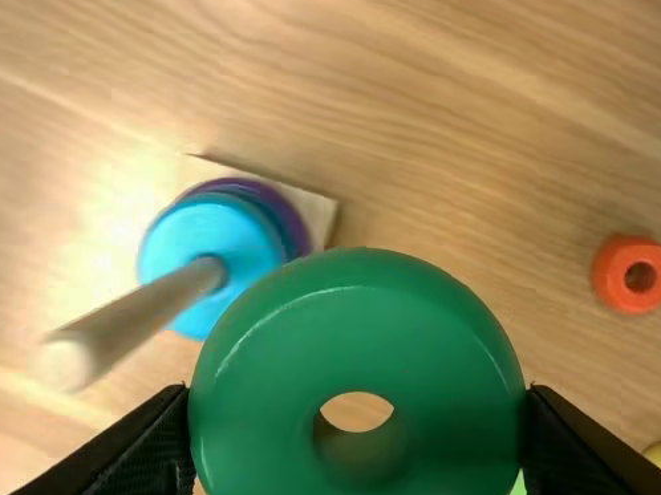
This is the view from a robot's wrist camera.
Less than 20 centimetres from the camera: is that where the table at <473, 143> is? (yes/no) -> No
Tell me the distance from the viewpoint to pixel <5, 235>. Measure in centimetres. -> 30.0 centimetres
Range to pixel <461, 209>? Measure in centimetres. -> 28.6 centimetres
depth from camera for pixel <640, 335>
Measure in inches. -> 11.5 inches
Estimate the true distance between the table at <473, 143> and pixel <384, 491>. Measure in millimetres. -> 229 millimetres
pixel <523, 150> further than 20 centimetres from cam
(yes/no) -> Yes
